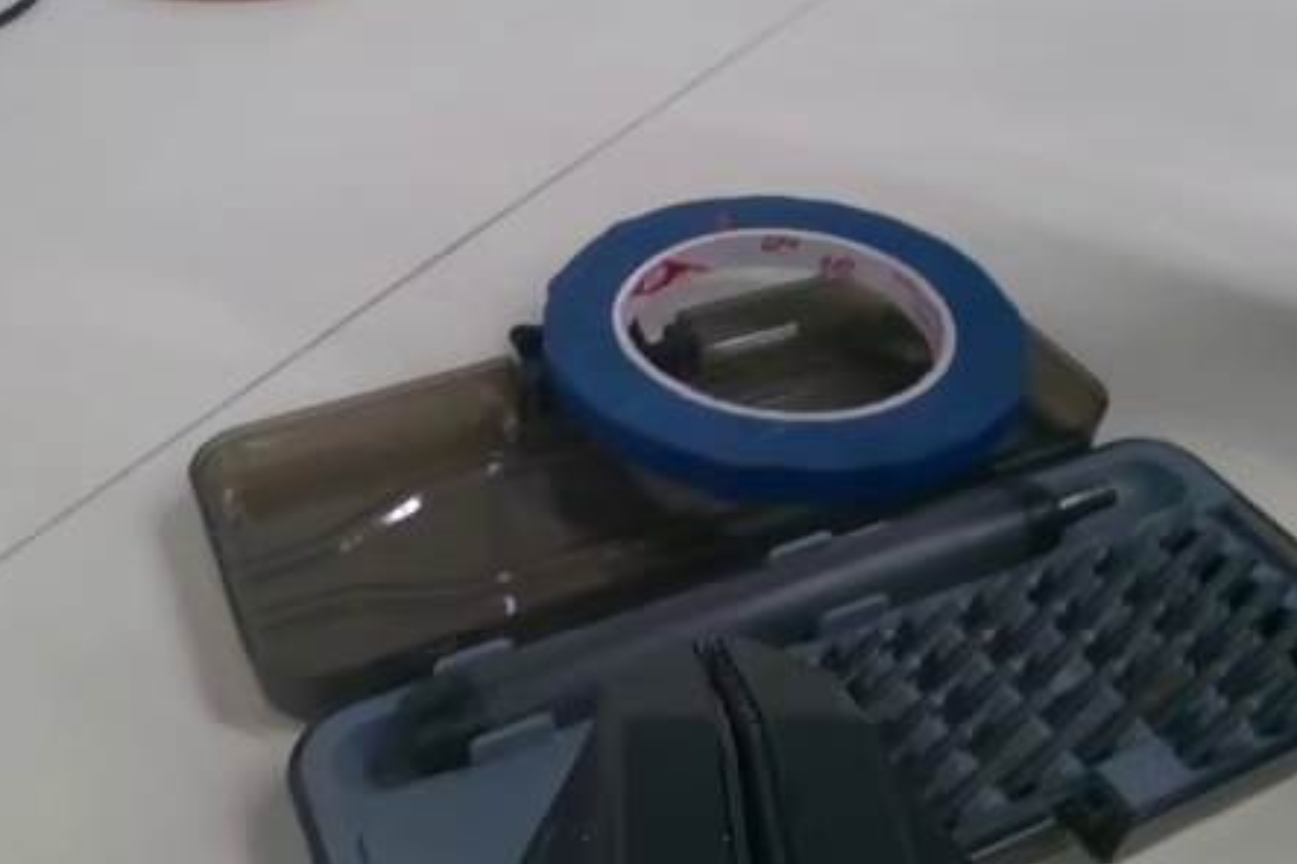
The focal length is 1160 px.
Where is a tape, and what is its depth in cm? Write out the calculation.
Pixel: (894, 449)
Endpoints: (544, 338), (1027, 359)
Apparent span = √((1027 - 544)² + (359 - 338)²) = 483 px
Actual span ≈ 10.7 cm
Distance = focal length · actual span / apparent span = 1160 · 10.7 / 483 = 25.7 cm
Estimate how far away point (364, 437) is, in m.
0.260
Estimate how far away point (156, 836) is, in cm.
20.2
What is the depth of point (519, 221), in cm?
34.1
